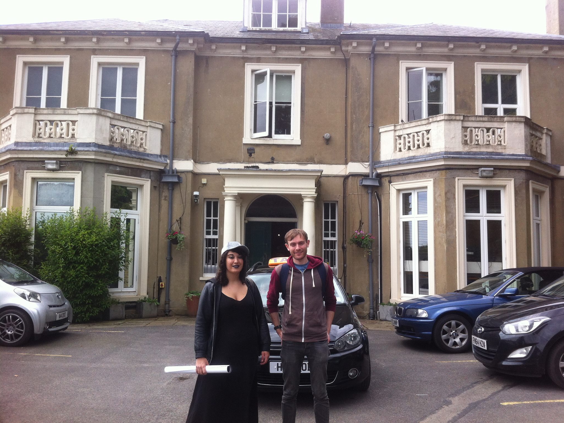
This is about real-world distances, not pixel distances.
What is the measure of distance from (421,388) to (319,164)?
7920 mm

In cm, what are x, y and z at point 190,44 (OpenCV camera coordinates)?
(-253, -462, 1282)

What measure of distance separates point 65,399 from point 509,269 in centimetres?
781

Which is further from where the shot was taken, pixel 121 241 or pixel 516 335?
pixel 121 241

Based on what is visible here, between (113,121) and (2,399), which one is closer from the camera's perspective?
(2,399)

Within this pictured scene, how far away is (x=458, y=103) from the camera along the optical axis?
12.9 metres

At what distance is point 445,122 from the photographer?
37.1 ft

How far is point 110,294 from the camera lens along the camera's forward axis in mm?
11647

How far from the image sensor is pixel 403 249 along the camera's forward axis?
39.9 feet

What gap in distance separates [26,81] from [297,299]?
12.5 m

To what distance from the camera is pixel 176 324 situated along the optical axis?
1101 centimetres

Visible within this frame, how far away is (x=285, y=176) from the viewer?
12.2 m

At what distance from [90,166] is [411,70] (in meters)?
8.97

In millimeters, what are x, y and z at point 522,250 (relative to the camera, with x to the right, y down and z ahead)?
(5774, 936, 11103)

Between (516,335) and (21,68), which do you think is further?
(21,68)

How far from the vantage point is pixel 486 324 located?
20.8ft

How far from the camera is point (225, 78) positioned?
1327 cm

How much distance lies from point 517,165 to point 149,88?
32.2 feet

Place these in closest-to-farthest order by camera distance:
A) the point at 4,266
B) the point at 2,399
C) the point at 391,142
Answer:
the point at 2,399 < the point at 4,266 < the point at 391,142

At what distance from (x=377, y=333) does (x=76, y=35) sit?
1119 centimetres

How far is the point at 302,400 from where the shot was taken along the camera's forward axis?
5.57 metres

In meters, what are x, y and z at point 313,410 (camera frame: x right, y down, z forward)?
(0.35, 2.21, 5.14)

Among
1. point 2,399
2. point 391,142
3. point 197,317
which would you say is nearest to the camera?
point 197,317
